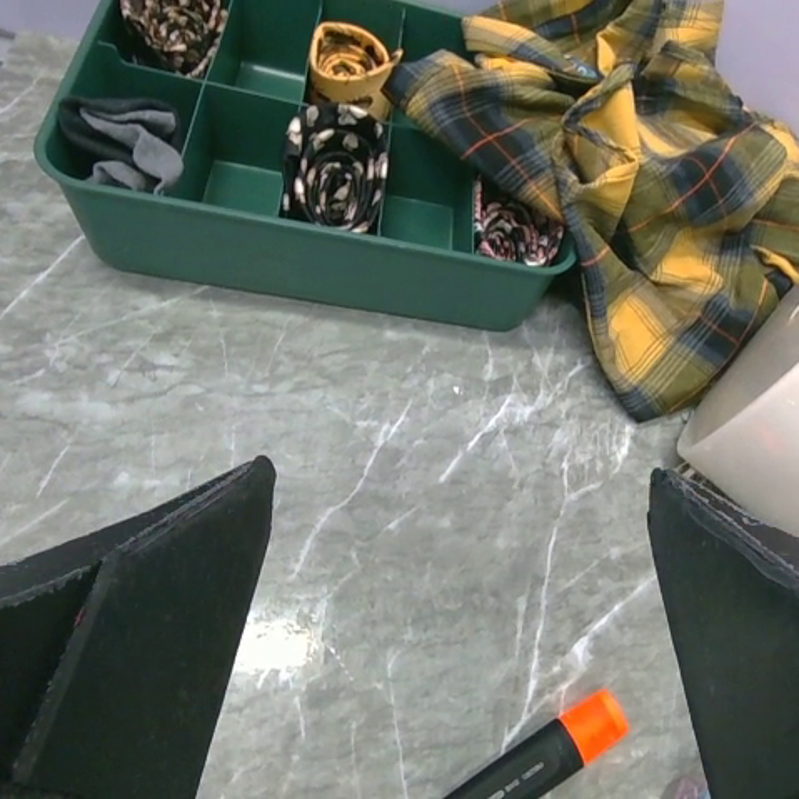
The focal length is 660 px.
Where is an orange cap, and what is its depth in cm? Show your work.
Position in the image: (596, 723)
Opposite edges: (582, 703), (609, 746)
Size in pixels = √((609 − 582)² + (746 − 703)²) = 51 px
Real size ≈ 2.6 cm
Distance from the camera = focal length × real size ÷ size in pixels = 660 × 2.6 ÷ 51 = 33.6 cm
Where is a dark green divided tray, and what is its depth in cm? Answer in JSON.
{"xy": [217, 231], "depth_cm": 36.5}
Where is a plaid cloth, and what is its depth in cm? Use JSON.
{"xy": [592, 107], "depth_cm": 40.5}
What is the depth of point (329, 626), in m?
0.351
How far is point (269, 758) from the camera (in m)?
0.316
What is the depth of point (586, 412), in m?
0.459
